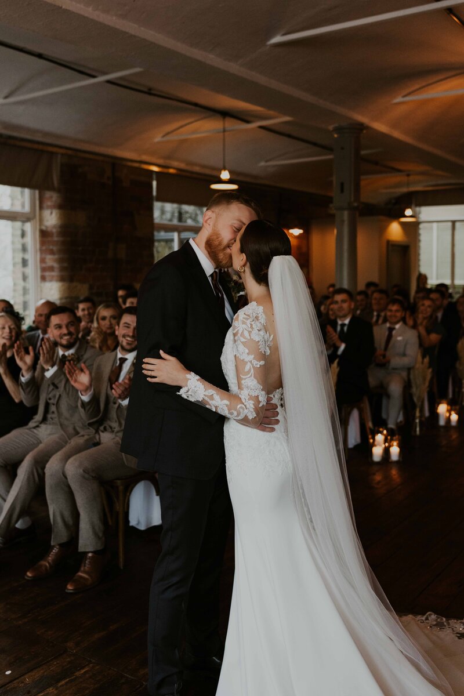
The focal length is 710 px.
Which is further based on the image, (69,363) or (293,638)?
(69,363)

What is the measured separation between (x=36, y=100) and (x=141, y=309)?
590cm

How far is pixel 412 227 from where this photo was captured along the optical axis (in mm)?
17203

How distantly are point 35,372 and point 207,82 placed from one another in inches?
114

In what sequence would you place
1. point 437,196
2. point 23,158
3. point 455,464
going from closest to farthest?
point 455,464 < point 23,158 < point 437,196

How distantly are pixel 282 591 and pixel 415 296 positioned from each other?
7.91 m

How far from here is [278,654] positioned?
88.1 inches

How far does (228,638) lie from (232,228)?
1.40m

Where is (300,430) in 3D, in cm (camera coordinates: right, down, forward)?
(23, 28, 239)

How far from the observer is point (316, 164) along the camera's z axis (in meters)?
12.6

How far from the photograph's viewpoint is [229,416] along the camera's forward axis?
91.0 inches

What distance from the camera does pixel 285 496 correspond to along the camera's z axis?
2.37m

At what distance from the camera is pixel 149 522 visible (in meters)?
4.22

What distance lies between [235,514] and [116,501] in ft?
4.90

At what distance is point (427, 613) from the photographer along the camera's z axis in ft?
9.91

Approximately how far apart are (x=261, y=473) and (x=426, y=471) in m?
3.53

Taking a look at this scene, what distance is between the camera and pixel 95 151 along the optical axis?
916cm

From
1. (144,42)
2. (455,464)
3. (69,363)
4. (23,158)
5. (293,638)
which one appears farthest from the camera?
(23,158)

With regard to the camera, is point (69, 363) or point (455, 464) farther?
point (455, 464)

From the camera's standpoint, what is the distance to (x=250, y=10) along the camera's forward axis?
461cm

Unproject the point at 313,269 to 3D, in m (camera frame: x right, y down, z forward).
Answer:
(1.82, -1.76, 15.80)

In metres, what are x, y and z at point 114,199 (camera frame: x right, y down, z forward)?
(-1.65, -2.09, 9.90)

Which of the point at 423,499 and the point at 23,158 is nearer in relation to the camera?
the point at 423,499
